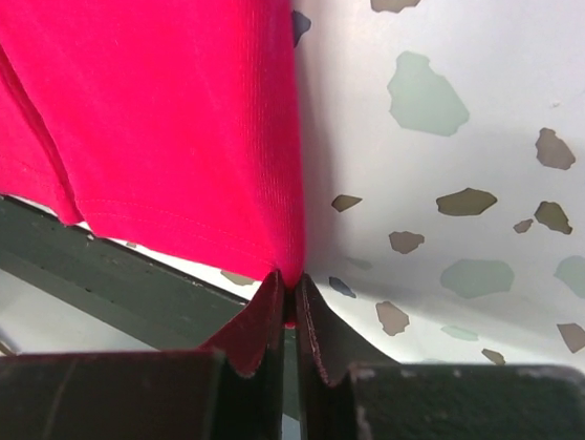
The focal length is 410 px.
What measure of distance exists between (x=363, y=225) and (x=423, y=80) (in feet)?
0.157

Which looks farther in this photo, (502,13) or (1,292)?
(1,292)

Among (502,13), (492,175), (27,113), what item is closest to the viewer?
(502,13)

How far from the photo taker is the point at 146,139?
0.418ft

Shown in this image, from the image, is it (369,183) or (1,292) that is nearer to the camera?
(369,183)

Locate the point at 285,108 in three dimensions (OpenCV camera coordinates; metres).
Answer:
(-0.002, -0.026, 0.098)

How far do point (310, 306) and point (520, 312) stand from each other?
0.063m

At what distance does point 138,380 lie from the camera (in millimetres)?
32

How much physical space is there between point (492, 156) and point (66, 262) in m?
0.249

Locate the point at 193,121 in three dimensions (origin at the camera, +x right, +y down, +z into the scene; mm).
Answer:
(-27, -27, 115)

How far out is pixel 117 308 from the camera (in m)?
0.268

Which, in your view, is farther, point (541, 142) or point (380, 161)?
point (380, 161)

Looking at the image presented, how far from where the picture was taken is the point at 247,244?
14.0 centimetres

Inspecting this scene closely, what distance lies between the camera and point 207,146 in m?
0.119

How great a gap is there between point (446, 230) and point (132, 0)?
0.312ft

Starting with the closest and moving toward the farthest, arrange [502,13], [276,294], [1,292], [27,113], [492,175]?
[502,13]
[492,175]
[276,294]
[27,113]
[1,292]

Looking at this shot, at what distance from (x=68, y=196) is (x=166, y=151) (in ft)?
0.210

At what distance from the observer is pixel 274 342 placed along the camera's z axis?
3.17 inches

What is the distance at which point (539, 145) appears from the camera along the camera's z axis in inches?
3.23

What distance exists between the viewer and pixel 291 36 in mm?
88

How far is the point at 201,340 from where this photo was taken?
0.789 ft

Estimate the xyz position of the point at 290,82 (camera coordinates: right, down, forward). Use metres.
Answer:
(0.000, -0.031, 0.094)

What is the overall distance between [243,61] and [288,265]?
0.203 feet
